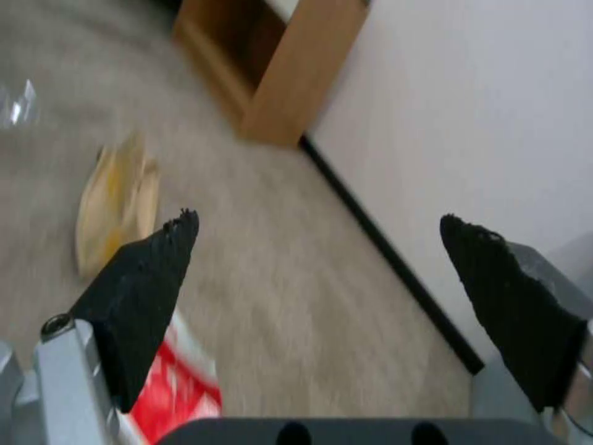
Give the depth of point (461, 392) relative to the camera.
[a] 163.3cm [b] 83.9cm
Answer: b
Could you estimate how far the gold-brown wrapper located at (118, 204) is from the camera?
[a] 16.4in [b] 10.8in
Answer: a
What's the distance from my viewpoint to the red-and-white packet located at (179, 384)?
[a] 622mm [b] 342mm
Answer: b
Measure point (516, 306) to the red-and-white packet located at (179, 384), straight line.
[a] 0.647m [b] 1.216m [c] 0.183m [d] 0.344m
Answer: d
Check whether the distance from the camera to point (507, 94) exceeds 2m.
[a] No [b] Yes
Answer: a
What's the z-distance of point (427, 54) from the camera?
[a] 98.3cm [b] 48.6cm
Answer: a
